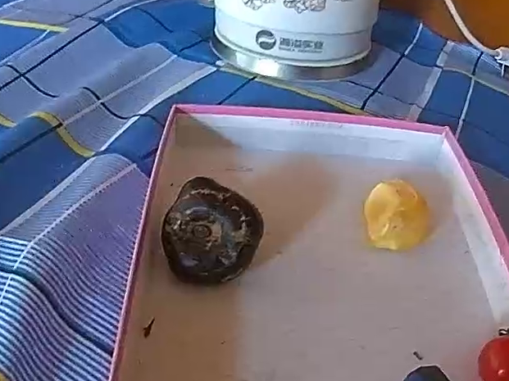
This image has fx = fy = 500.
Suppose the glossy red tomato near (505, 362) stays put and the dark wrinkled fruit near (211, 229) is blown away from it. Would the dark wrinkled fruit near (211, 229) drift to the right in the photo?
(A) yes
(B) no
B
Is it false that the glossy red tomato near (505, 362) sits right of the photo's centre?
(A) yes
(B) no
B
For a loop over y counting up from 0 in top-left-origin pixel coordinates, which is reached first, the glossy red tomato near (505, 362) or the dark wrinkled fruit near (211, 229)?
(A) the dark wrinkled fruit
(B) the glossy red tomato
A
In a y-up frame laid over the photo, is the y component of the offset vector from the dark wrinkled fruit near (211, 229) toward the glossy red tomato near (505, 362) positive or negative?
(A) negative
(B) positive
A
